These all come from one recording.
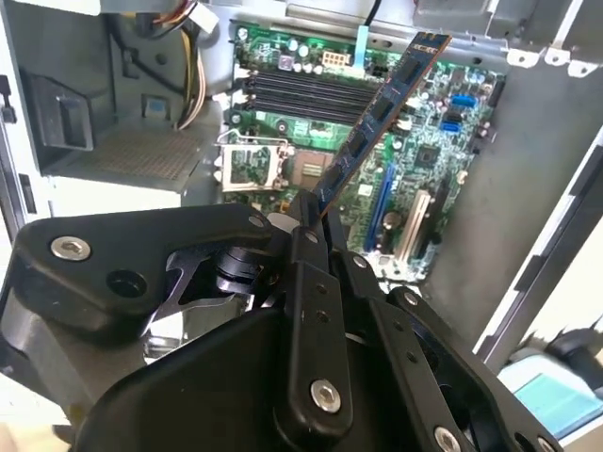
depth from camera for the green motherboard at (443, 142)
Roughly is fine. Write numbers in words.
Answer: fourteen inches
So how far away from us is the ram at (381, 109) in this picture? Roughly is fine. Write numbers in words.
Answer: six inches
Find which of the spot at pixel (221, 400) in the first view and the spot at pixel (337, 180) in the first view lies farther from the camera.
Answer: the spot at pixel (337, 180) in the first view
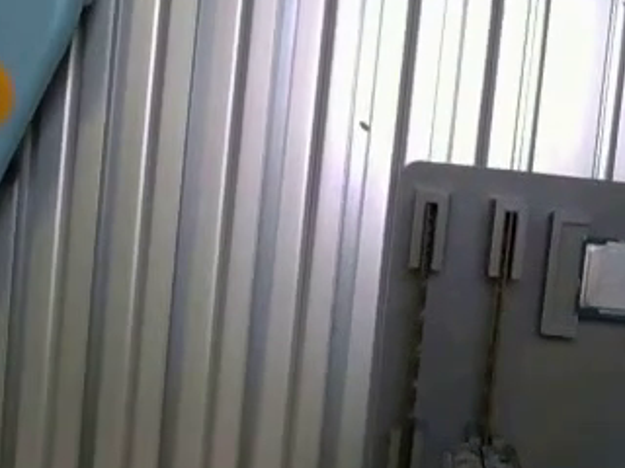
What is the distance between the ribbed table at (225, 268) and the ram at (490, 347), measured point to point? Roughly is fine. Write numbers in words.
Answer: five inches
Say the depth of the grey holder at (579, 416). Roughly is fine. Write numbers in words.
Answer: fourteen inches
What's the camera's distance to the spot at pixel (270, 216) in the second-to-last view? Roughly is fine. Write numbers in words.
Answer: five inches
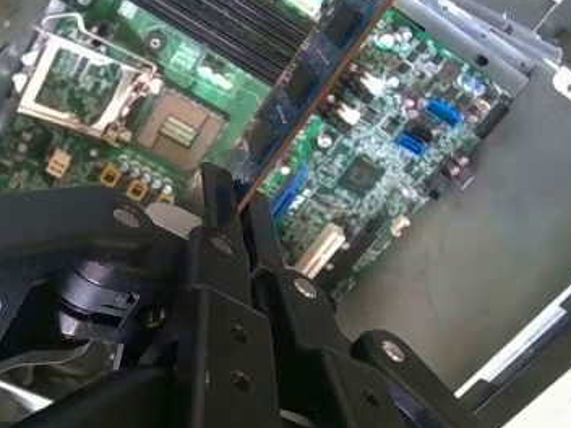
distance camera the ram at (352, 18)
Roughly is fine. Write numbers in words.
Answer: six inches
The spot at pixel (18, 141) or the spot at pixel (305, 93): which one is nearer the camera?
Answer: the spot at pixel (305, 93)
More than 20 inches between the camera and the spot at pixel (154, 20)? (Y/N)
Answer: N
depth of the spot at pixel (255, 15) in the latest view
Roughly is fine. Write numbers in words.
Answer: thirteen inches
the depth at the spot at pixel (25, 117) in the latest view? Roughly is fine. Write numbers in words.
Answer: fourteen inches
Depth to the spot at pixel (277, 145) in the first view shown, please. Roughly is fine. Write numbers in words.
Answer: fourteen inches
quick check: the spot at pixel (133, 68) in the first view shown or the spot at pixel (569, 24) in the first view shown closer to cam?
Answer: the spot at pixel (569, 24) in the first view shown
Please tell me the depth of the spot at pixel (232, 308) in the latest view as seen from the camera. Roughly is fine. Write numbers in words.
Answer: four inches
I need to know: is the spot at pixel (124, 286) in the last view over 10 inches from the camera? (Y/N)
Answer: N
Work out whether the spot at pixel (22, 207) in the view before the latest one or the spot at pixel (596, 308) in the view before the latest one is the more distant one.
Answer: the spot at pixel (22, 207) in the view before the latest one
